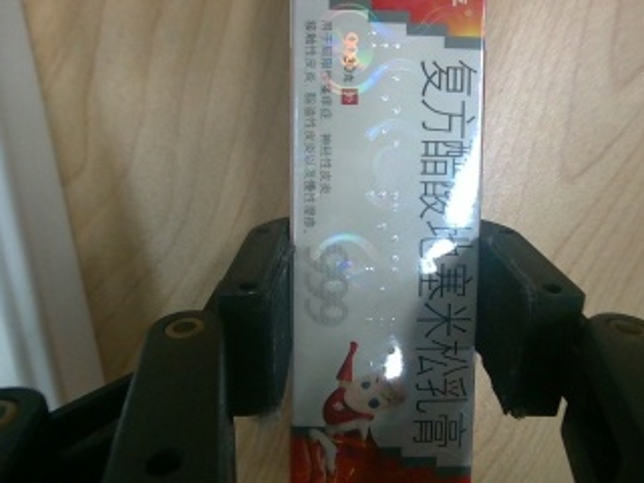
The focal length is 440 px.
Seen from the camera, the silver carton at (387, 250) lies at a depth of 8.9 centimetres.
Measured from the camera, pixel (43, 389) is 11.8 centimetres away.
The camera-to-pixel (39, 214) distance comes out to 11.6 centimetres.
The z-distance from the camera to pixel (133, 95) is 11.4 centimetres.
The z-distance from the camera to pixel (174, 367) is 6.3 centimetres.
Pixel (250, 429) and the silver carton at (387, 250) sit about 6.5 centimetres from each other.
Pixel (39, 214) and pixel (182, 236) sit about 3.7 centimetres from each other.
